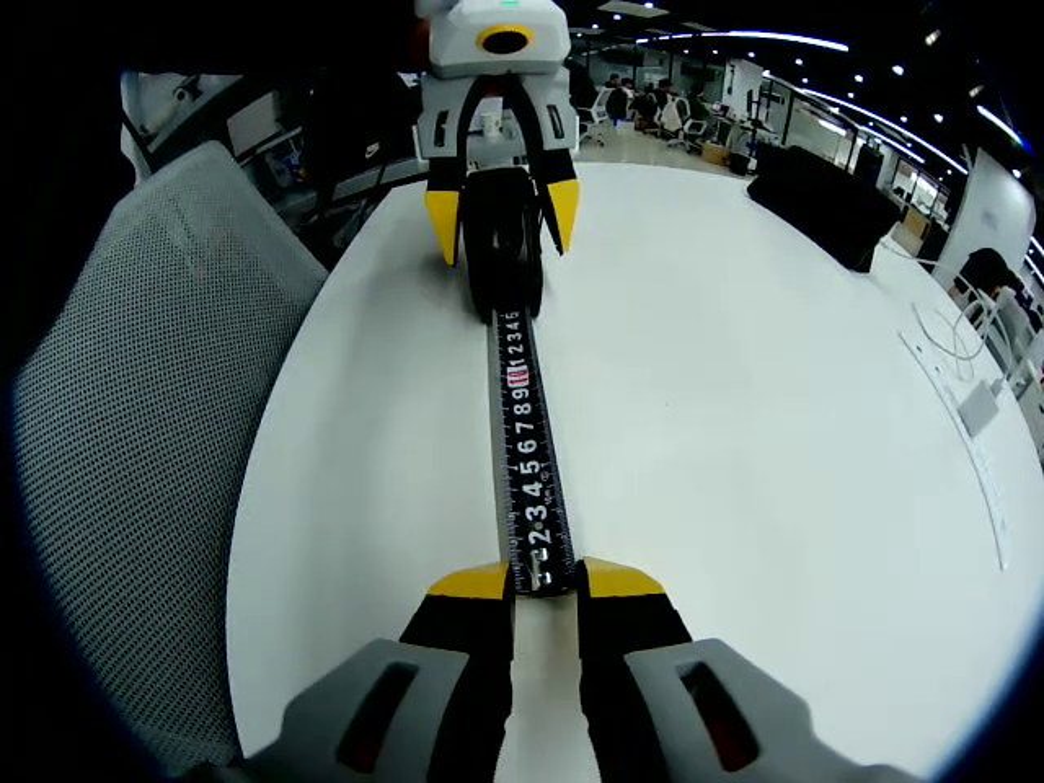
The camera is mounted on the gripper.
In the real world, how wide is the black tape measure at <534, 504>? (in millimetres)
23 millimetres

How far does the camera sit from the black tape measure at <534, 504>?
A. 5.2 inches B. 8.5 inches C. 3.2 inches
A

